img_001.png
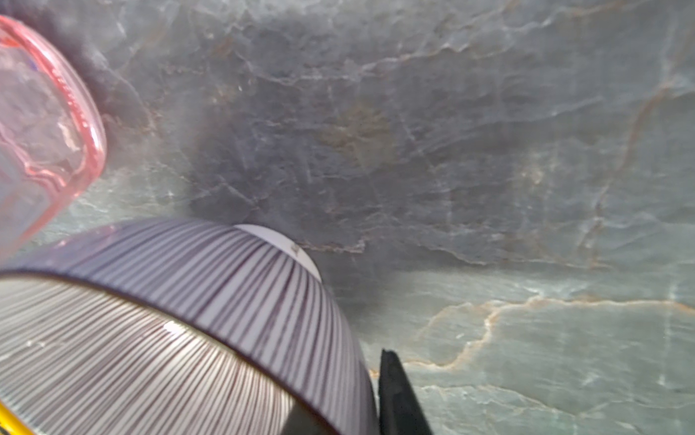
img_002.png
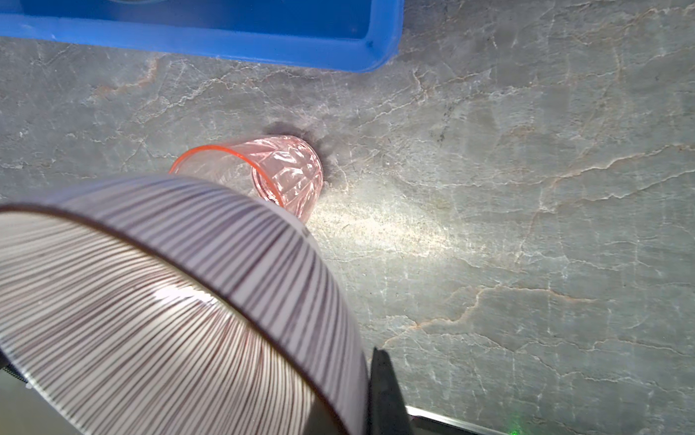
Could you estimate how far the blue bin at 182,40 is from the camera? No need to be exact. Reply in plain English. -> Roughly 16 centimetres from the viewpoint.
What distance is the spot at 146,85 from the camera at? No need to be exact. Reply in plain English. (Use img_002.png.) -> About 29 centimetres.
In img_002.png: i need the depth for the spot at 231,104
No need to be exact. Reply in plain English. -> 27 centimetres from the camera.
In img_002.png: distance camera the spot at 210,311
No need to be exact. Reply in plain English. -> Close to 14 centimetres.
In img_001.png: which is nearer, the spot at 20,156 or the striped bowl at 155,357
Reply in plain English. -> It looks like the spot at 20,156 is nearer.
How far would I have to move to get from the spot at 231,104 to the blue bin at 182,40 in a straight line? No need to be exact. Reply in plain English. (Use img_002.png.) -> Somewhere around 12 centimetres.
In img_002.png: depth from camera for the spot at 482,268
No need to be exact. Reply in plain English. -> About 26 centimetres from the camera.
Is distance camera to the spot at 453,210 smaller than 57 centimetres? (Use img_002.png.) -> Yes
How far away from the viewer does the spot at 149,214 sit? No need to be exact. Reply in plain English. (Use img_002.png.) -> Depth: 6 centimetres.
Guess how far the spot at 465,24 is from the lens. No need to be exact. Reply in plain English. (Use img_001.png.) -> 7 centimetres.
